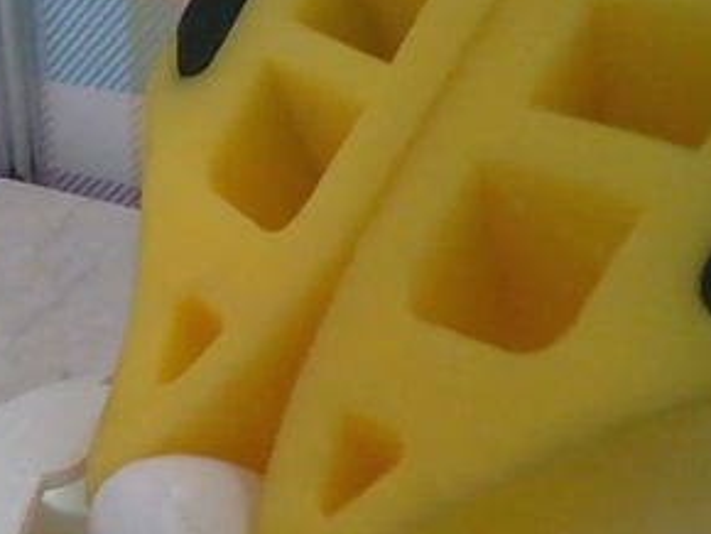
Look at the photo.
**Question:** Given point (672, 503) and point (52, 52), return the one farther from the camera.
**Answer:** point (52, 52)

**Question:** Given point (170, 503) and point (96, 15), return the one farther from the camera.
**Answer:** point (96, 15)

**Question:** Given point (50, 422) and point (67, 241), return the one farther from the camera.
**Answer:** point (67, 241)

